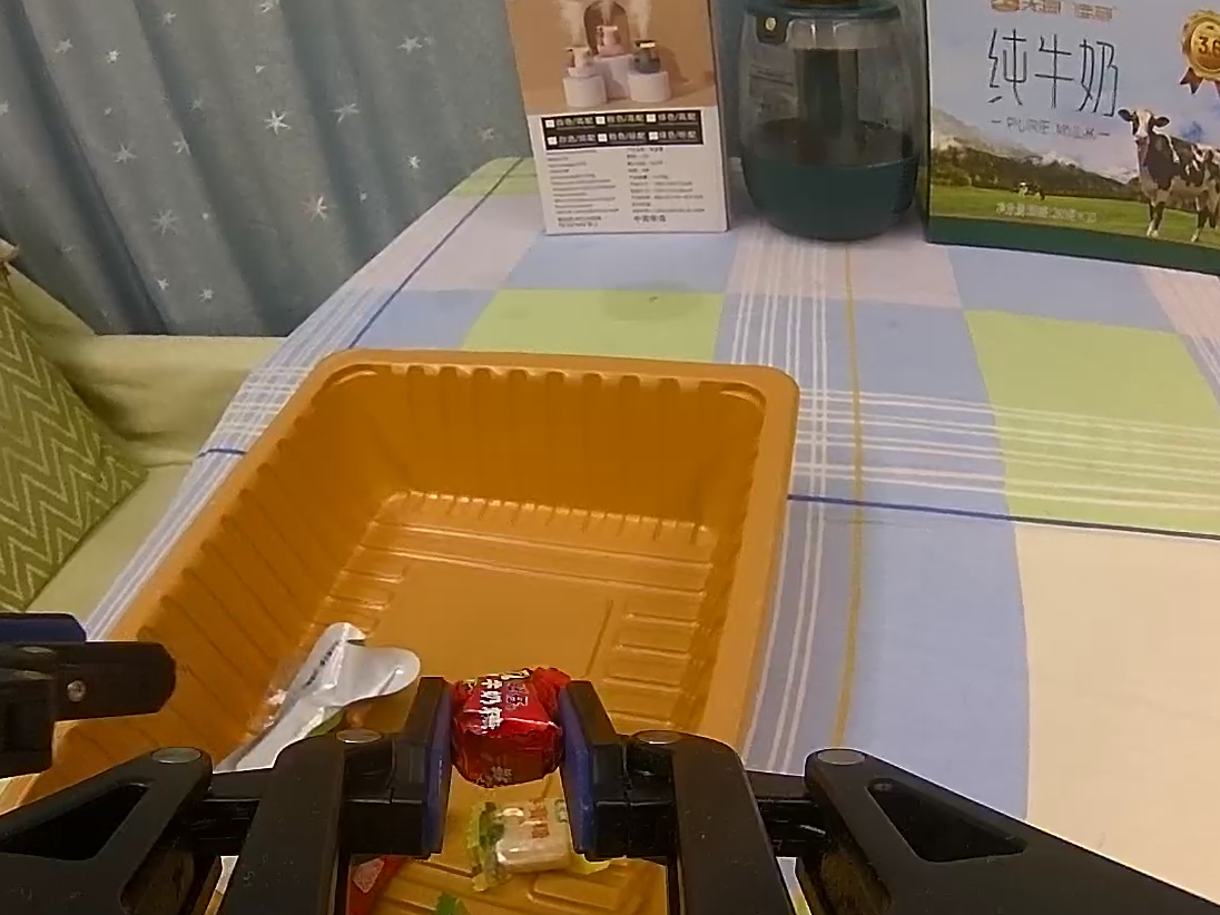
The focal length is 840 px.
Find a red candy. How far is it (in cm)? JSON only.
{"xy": [503, 718], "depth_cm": 13.3}
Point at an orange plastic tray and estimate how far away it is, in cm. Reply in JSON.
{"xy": [491, 512], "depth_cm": 37.9}
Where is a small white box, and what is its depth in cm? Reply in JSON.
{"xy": [615, 46], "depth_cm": 48.1}
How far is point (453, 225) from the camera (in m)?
0.639
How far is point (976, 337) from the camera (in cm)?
40.6
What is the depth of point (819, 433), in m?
0.375
